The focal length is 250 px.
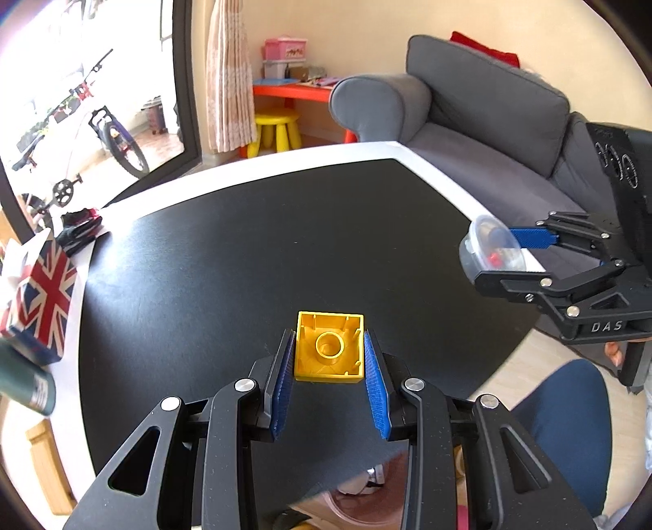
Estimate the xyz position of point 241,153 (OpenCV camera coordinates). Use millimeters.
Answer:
(-538, -755, 1326)

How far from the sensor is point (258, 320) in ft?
0.804

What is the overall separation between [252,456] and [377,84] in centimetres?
75.2

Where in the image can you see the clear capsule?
[487,245]

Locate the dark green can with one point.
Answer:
[29,385]

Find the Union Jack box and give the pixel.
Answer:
(39, 294)

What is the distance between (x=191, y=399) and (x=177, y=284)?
139mm

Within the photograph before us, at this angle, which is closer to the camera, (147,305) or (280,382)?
(280,382)

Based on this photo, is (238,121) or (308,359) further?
(238,121)

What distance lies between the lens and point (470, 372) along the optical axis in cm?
22.4

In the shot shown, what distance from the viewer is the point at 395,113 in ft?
1.766

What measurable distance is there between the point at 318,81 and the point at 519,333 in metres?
1.389

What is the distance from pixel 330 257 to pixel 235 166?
0.985 feet

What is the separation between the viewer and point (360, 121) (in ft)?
1.977

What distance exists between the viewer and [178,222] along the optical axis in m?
0.329

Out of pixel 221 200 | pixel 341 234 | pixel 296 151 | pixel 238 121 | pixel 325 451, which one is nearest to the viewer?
pixel 325 451

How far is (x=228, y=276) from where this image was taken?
0.276m

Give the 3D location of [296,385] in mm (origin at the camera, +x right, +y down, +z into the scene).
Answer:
(-30, 96, 209)

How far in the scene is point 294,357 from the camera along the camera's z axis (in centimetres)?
10.7

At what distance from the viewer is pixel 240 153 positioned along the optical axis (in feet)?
4.351
